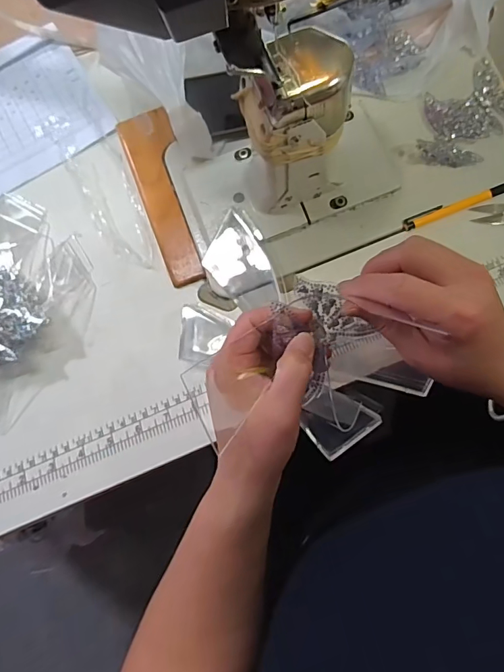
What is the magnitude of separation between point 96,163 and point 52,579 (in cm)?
104.3

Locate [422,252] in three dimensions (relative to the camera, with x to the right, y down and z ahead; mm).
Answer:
(101, -50, 243)

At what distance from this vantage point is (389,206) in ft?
1.34

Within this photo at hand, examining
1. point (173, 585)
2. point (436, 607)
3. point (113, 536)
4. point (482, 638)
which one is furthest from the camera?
point (113, 536)

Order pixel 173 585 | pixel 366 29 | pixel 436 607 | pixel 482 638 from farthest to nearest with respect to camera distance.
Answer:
pixel 366 29, pixel 173 585, pixel 436 607, pixel 482 638

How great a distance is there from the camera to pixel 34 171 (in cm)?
49.1

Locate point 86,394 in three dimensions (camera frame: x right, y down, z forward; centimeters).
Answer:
(-14.5, 4.5, 43.3)

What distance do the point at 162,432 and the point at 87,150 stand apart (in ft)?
1.03

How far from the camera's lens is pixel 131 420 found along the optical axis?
1.385 feet

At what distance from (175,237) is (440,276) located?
0.921 ft

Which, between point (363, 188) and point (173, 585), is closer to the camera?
point (173, 585)

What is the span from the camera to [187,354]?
1.330 feet

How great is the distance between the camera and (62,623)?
1185 mm

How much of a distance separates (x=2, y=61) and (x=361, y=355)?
0.55m

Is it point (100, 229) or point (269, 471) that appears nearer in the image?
point (269, 471)

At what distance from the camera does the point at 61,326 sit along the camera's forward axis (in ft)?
1.47

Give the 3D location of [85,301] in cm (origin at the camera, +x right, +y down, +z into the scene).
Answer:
(-15.8, -3.9, 45.0)

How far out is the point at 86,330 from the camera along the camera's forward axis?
445 mm

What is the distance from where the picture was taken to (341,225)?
0.41 m

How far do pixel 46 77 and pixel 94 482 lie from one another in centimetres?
45.5

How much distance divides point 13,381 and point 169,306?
15.1 centimetres

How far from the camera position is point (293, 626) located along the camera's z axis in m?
0.28

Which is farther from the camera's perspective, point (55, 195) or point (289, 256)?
point (55, 195)
